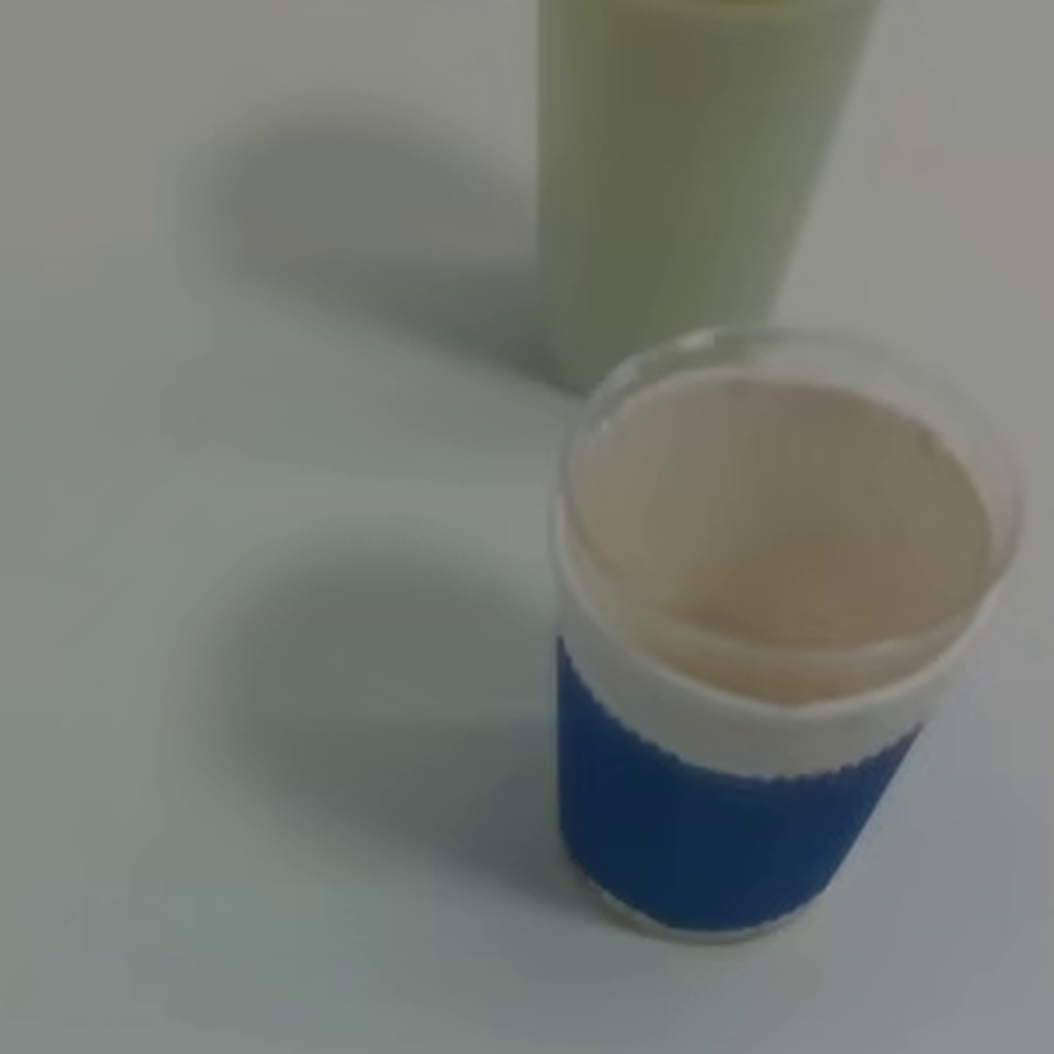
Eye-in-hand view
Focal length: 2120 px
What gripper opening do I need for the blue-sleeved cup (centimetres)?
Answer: 6.8
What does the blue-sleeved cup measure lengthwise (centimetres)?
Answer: 11.0
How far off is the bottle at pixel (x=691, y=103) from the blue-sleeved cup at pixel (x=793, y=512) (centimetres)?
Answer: 9.0
